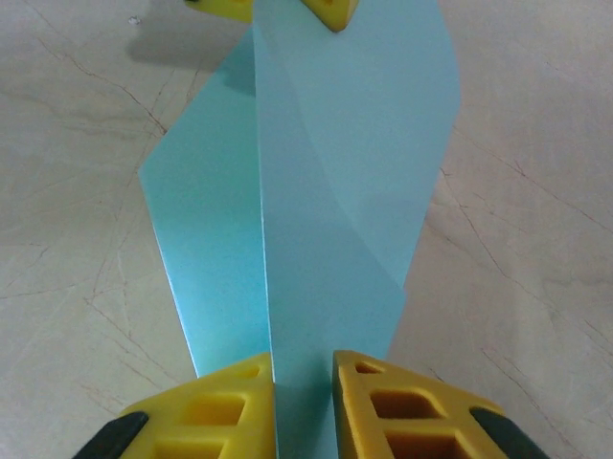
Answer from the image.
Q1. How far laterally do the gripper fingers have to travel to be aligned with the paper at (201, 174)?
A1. 35 millimetres to the left

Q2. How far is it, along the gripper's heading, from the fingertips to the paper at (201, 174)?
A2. 52 millimetres

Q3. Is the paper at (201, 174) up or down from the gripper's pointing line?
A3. up

